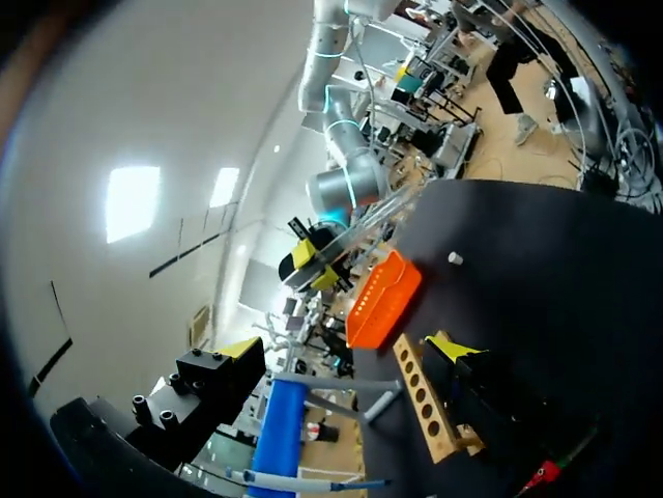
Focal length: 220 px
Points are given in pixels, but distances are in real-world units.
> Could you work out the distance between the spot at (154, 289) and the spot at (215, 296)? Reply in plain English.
Roughly 2.38 m.
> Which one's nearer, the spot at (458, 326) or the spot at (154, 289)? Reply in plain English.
The spot at (458, 326).
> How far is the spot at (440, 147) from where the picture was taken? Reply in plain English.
I'd estimate 1.81 m.
